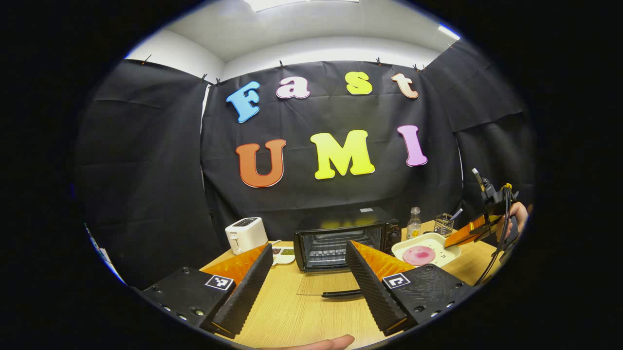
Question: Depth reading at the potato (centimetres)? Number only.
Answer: Potato not found.

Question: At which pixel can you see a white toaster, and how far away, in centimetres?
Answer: (246,234), 57.6 cm

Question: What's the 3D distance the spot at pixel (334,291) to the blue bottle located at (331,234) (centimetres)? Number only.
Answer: No blue bottle in this image.

